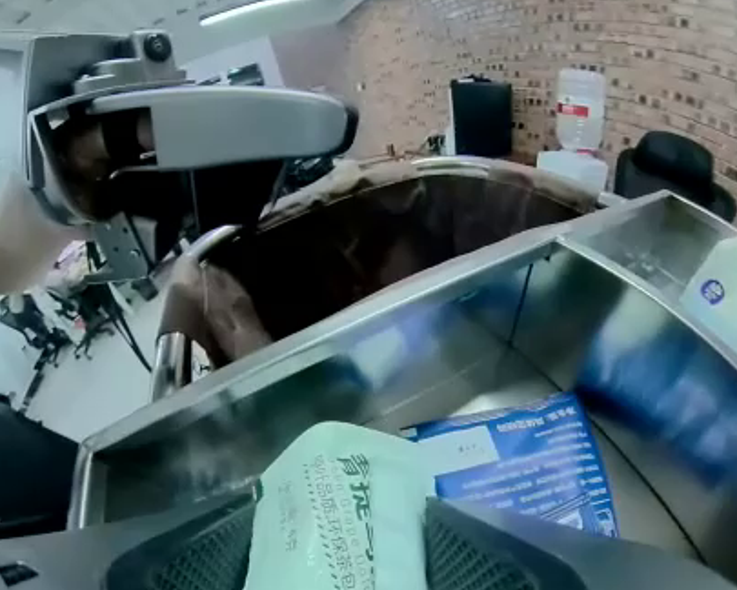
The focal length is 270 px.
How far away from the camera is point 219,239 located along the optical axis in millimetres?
349

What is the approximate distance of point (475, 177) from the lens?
1.347 feet

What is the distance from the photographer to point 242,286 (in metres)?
0.39

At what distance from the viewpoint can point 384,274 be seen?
495 millimetres

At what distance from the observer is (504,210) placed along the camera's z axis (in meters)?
0.39

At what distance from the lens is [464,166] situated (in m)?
0.42

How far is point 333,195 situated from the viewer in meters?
0.41
